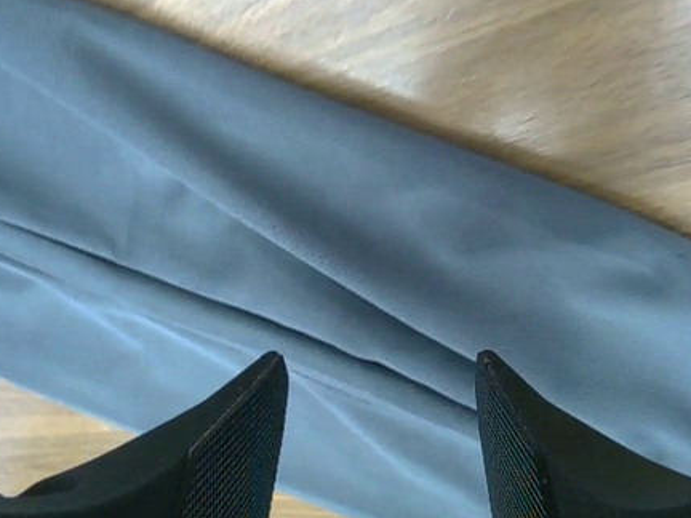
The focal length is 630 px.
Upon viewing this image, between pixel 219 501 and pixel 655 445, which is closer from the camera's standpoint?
pixel 219 501

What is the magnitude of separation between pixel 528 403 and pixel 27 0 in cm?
17.6

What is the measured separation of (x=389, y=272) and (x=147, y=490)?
0.135m

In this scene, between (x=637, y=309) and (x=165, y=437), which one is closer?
(x=165, y=437)

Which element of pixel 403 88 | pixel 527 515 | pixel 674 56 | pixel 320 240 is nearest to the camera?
pixel 527 515

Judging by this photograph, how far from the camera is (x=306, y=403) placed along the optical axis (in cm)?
26.7

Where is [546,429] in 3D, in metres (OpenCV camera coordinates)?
(0.031, 0.026, 0.092)

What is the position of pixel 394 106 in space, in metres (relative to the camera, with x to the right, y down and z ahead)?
(0.013, -0.040, 0.166)

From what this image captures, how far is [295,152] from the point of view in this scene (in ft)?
0.611

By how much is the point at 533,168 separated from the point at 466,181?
0.019m

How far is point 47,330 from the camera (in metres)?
0.299

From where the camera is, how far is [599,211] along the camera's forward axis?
16.2cm

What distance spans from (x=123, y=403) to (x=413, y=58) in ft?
0.783

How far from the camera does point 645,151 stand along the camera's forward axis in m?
0.148

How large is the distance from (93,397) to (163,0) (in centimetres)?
22.2

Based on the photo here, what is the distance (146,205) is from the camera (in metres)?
0.223

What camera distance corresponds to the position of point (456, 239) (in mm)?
185

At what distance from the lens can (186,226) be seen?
22.3cm

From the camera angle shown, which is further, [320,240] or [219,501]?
[320,240]

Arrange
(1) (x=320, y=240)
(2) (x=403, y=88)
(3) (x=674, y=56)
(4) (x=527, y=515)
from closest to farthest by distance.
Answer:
1. (4) (x=527, y=515)
2. (3) (x=674, y=56)
3. (2) (x=403, y=88)
4. (1) (x=320, y=240)

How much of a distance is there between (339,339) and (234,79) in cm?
10.0

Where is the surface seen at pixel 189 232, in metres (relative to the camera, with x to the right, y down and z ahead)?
(-0.054, -0.009, 0.224)

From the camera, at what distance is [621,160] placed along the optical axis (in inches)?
5.99
